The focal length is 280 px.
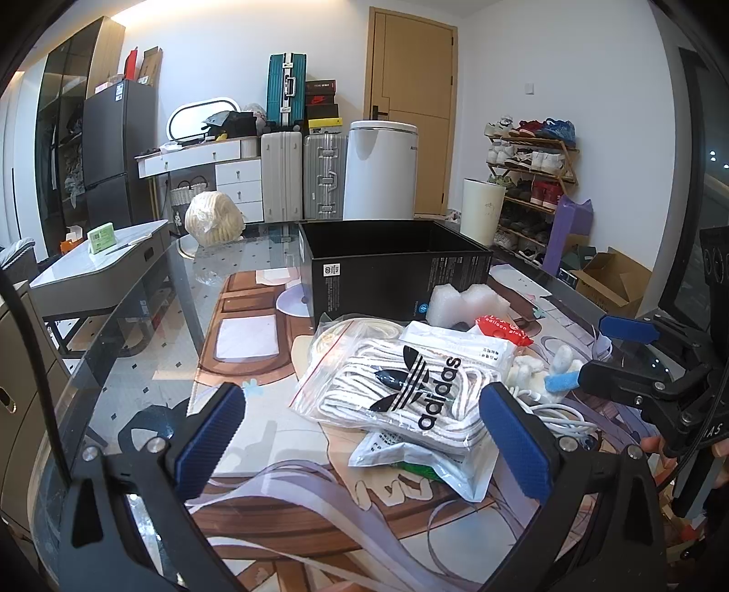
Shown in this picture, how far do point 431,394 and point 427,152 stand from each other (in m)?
2.803

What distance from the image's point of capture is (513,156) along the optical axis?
1469 millimetres

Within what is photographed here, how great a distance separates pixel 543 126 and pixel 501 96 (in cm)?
73.1

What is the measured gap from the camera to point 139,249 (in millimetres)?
790

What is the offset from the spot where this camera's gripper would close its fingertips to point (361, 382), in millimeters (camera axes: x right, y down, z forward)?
(0, 10, 25)

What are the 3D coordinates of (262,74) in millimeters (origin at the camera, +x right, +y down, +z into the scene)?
(-840, -1904, 1643)

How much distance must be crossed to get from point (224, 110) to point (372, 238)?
2314 mm

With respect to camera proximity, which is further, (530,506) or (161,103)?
(161,103)

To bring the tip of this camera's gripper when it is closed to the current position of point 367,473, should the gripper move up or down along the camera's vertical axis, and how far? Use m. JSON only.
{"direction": "down", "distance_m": 0.061}

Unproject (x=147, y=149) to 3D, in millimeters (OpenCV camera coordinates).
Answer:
(-1813, -1295, 1557)

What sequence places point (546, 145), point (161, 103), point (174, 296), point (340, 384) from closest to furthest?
point (340, 384) → point (174, 296) → point (546, 145) → point (161, 103)

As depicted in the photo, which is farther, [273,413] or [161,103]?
[161,103]

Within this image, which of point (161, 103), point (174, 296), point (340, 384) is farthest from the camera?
point (161, 103)

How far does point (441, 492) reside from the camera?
0.126m

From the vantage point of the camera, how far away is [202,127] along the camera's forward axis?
162.6 centimetres

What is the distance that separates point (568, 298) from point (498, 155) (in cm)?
167.1

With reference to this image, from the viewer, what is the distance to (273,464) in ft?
0.446

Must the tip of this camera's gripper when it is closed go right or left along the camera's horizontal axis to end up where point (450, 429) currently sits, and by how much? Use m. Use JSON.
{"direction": "right", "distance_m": 0.042}

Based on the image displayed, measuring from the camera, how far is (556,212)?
123.2cm

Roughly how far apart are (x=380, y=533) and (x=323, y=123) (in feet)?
7.276

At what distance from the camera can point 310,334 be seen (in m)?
0.249

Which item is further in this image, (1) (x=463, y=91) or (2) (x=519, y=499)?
(1) (x=463, y=91)

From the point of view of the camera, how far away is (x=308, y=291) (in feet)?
0.841

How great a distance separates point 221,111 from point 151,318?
84.66 inches

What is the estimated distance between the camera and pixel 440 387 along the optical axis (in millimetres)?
139

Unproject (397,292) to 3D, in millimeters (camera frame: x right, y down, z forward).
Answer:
(30, -9, 244)

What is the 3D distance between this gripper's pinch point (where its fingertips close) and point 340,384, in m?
0.032
